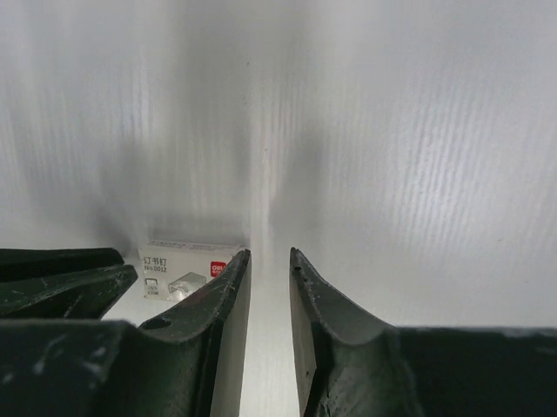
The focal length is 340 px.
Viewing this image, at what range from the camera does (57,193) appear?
0.198 m

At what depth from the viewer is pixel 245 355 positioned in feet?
0.681

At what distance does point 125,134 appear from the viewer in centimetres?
17.9

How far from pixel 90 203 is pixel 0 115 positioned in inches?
2.72

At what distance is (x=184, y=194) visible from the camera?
182mm

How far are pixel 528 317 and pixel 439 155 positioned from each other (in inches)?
3.72

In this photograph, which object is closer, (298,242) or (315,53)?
(315,53)

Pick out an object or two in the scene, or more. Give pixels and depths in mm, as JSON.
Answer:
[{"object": "small whitish staple box", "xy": [183, 265], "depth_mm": 181}]

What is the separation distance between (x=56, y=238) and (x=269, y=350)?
14.8cm

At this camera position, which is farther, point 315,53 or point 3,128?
point 3,128

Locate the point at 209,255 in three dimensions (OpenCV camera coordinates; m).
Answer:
(-0.036, 0.023, 0.176)

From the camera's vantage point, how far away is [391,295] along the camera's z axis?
0.177 metres

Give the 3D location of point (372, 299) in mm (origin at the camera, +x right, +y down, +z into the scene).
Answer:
(49, 46, 180)

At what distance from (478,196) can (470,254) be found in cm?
2.9

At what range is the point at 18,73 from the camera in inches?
7.10

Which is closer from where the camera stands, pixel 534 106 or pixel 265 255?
pixel 534 106

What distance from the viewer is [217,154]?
0.172 metres

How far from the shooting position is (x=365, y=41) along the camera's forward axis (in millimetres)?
145
